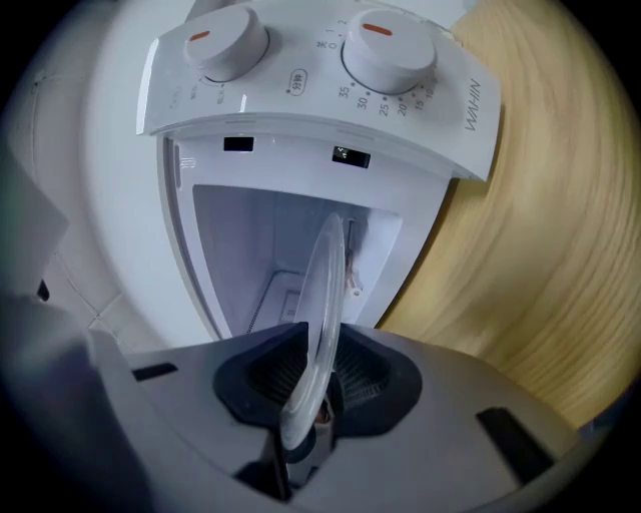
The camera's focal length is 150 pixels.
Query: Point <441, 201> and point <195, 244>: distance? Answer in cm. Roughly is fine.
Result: 23
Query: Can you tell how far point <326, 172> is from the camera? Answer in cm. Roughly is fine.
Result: 9
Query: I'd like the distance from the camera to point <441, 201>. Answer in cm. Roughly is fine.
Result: 10
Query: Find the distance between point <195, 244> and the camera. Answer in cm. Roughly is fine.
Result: 13
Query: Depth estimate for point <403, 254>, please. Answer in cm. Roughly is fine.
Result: 12
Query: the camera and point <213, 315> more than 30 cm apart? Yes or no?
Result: no
